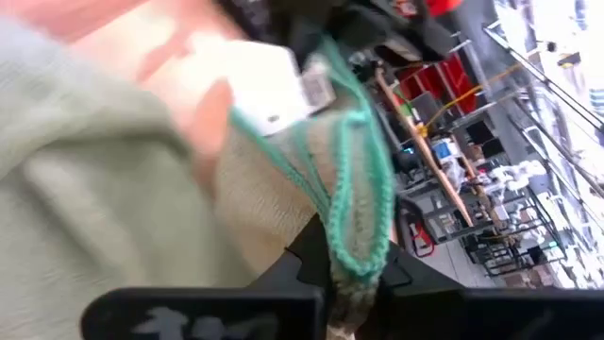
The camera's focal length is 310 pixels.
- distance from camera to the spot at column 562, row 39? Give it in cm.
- Its depth is about 395.8 cm.
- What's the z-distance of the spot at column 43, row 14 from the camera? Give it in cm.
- The spot at column 43, row 14 sits about 19.9 cm away.
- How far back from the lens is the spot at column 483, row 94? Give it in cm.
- The depth is 454.0 cm.
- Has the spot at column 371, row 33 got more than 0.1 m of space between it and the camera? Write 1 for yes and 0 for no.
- 1
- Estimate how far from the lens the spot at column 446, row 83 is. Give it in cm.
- Looks like 452.9 cm.
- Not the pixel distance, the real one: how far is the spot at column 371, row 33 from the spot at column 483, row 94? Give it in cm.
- Just about 521.2 cm.
